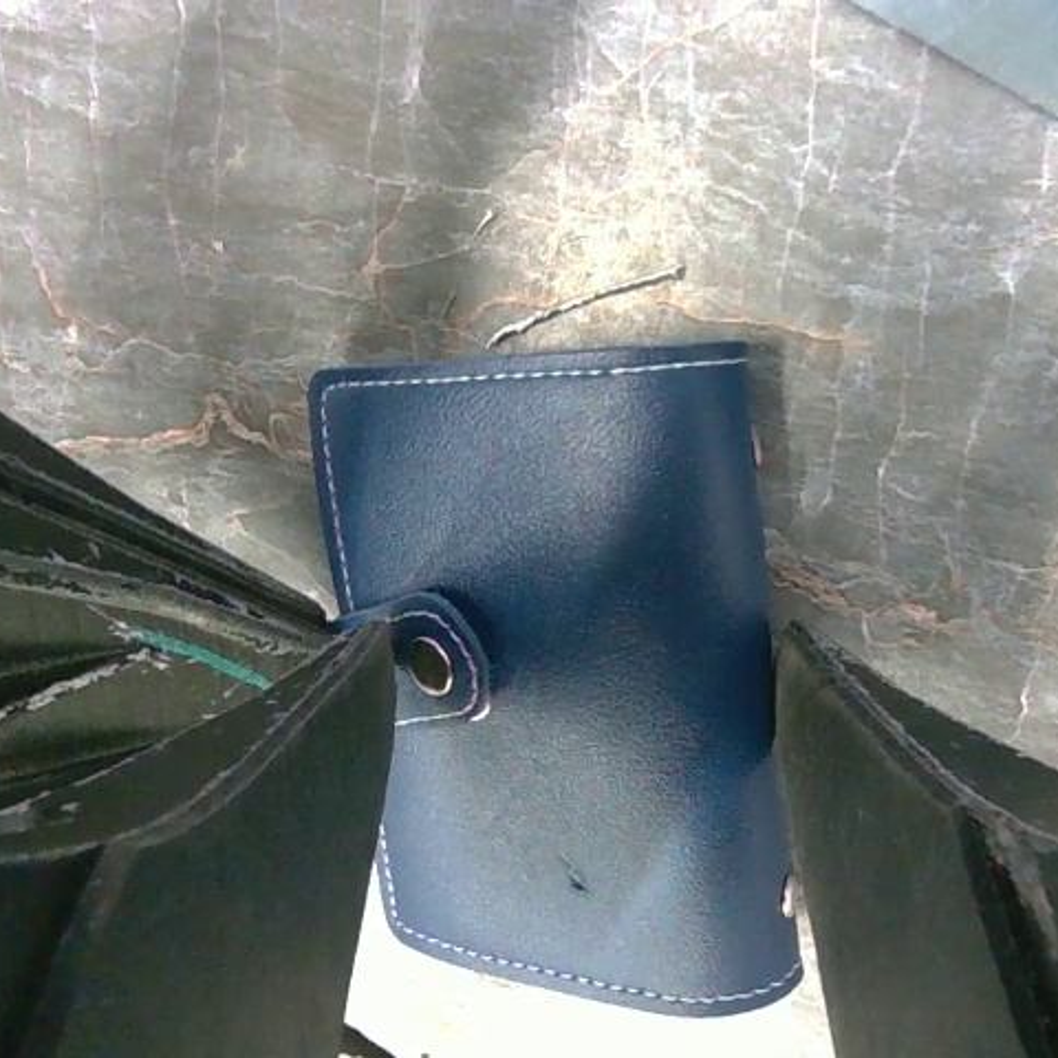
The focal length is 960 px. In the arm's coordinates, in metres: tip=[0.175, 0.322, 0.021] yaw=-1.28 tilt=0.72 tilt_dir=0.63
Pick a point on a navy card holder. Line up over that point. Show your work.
Navy card holder: at (536, 479)
Spot straight below the gripper: (582, 639)
Offset right in the picture ≈ -0.007 m
Offset up in the picture ≈ 0.025 m
Picture right, in the arm's axes = (cos(yaw), sin(yaw)) = (cos(-1.28), sin(-1.28)) = (0.287, -0.958)
Picture up, in the arm's axes = (-sin(yaw), cos(yaw)) = (0.958, 0.287)
Move = offset right × picture right + offset up × picture up = -0.007 × (0.287, -0.958) + 0.025 × (0.958, 0.287) = (0.022, 0.014) m
New position = tip + move = (0.175, 0.322) + (0.022, 0.014) = (0.197, 0.336) m
Length of the move = √(0.022² + 0.014²) = 0.026 m
Lined up before moving (within 0.02 m)? 0.026 ≥ 0.02, so no
